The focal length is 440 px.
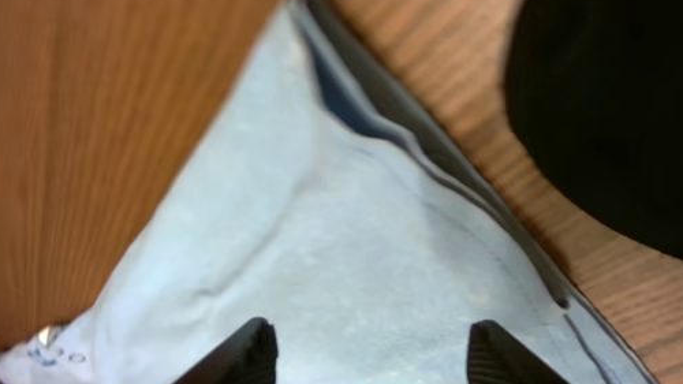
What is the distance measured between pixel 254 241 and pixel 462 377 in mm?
117

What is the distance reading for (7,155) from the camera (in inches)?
13.76

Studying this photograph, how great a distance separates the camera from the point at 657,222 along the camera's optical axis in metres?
0.104

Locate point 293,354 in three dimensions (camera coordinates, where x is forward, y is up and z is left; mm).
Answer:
(249, -90, 26)

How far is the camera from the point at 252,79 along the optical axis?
0.601 ft

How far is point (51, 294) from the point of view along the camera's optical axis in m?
0.421

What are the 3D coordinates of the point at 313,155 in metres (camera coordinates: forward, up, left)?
(0.181, 0.015, 0.011)

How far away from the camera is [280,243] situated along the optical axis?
0.707 ft

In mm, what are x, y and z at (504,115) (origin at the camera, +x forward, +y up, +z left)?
(138, 25, -52)

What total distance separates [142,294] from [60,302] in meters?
0.161

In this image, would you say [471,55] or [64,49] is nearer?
[471,55]

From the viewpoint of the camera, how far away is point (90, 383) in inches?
17.08

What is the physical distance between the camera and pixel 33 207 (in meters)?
0.363

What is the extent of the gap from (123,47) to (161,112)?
3.7 centimetres

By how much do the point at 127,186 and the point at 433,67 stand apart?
0.689 ft

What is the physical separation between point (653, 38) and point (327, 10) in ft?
0.331

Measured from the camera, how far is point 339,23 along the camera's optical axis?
0.154 metres

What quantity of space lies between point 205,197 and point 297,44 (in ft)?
0.362

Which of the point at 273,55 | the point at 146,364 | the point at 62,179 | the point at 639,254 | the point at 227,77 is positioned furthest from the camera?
the point at 146,364

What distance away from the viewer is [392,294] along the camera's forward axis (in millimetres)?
193

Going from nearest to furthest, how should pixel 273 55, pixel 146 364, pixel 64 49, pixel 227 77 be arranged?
pixel 273 55 → pixel 227 77 → pixel 64 49 → pixel 146 364

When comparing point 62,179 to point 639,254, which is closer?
point 639,254

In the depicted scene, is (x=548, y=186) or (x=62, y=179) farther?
(x=62, y=179)
